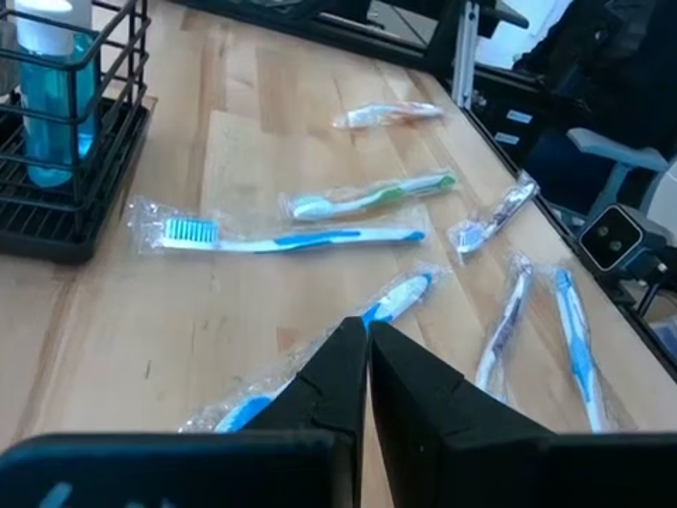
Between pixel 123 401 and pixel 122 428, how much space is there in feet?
0.040

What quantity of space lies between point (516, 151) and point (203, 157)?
625 mm

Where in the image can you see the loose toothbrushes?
(279, 242)

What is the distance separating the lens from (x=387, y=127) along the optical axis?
0.501 metres

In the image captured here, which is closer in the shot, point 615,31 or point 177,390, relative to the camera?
point 177,390

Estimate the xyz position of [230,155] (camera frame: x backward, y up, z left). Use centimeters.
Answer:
(-36.3, 7.8, 8.6)

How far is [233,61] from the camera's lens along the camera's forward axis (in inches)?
20.30

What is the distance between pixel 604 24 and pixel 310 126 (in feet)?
1.756

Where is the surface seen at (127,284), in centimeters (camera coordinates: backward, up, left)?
(-23.7, -1.6, 11.1)

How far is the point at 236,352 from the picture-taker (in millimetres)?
227

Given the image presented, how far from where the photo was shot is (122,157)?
296mm

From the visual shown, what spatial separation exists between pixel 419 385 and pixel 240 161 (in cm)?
31.7

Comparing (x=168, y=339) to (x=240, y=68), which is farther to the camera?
(x=240, y=68)

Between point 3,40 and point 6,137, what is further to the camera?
point 6,137

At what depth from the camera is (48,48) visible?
0.209 metres

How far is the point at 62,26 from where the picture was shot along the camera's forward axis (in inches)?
8.05

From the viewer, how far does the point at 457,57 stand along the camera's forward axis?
67.8cm

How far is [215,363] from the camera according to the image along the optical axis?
8.58 inches
